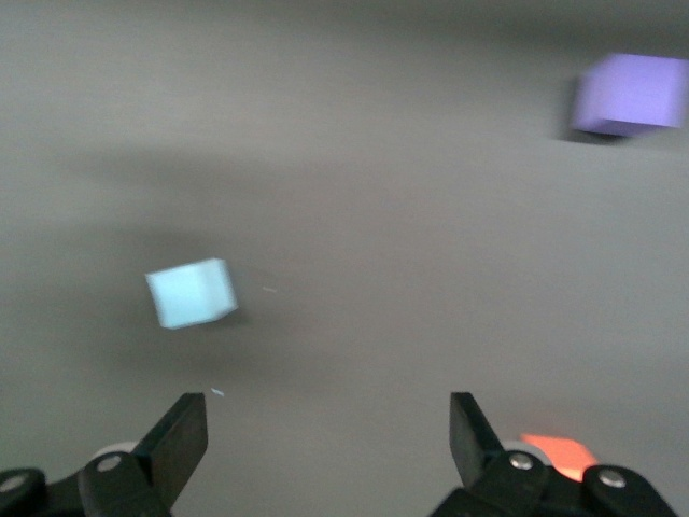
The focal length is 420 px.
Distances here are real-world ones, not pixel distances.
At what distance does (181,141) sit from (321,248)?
20.7cm

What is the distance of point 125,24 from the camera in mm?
475

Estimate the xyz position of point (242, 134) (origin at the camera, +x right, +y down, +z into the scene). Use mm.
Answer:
(-120, -145, 479)

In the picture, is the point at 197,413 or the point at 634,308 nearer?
the point at 197,413

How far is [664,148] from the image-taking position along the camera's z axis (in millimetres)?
443

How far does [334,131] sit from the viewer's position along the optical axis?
47.0 cm

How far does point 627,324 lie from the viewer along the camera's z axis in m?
0.47

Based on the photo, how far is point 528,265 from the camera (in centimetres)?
47.1

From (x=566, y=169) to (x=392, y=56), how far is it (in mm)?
228

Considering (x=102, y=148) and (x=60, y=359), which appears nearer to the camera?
(x=102, y=148)

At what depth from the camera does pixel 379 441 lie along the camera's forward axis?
1.686 ft

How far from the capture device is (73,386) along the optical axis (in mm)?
541

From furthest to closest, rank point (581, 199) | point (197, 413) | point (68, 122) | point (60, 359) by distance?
1. point (60, 359)
2. point (68, 122)
3. point (581, 199)
4. point (197, 413)

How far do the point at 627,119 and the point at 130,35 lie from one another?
0.54 metres

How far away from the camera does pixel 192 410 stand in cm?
13.9

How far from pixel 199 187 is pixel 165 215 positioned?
0.06 meters

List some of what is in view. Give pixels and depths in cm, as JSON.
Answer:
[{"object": "orange block", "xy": [558, 453], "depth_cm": 46.8}]

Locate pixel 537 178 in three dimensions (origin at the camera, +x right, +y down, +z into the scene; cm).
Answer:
(21.0, -9.0, 45.8)
